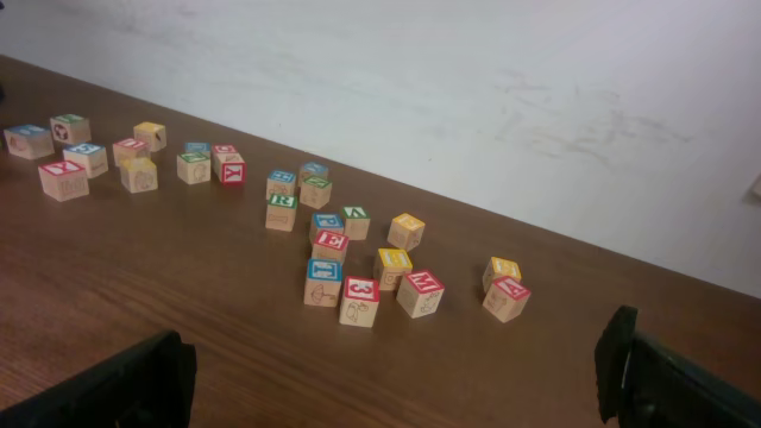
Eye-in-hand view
Which side of the block at pixel x=360, y=301, right or left, should a spoon go if it must sit between the block at pixel x=360, y=301 and the blue-faced cube at pixel x=86, y=153 in the picture?

left

If this image were a map with north pointing up, which of the blue-faced cube at pixel x=86, y=153 or the block at pixel x=360, y=301 would lie further north?

the blue-faced cube

